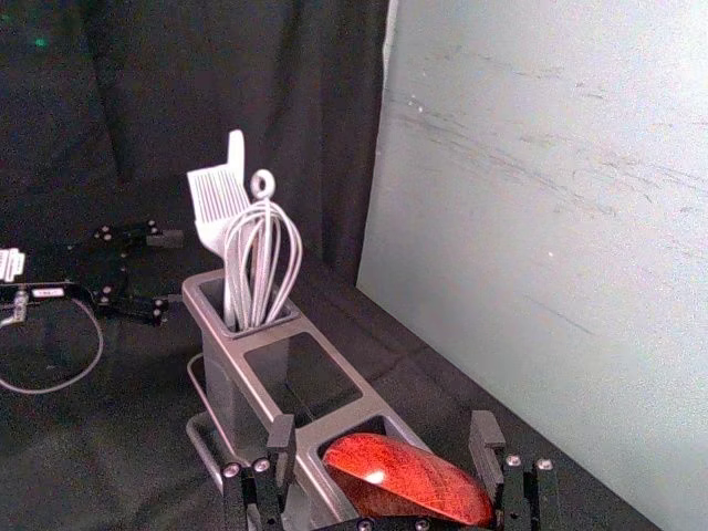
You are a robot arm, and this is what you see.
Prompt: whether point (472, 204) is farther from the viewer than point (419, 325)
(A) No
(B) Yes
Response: A

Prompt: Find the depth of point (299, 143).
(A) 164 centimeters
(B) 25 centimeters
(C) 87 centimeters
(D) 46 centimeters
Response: C

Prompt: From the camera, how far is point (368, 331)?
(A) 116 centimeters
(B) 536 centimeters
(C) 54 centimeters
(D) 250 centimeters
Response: C

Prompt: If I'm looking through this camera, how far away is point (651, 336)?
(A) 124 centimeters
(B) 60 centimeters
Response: B

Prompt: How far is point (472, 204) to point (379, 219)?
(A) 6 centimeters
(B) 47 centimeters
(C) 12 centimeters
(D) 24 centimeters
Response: D

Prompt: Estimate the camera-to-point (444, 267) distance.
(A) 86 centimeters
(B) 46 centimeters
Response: A

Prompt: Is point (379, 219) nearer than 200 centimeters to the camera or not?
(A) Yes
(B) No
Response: A

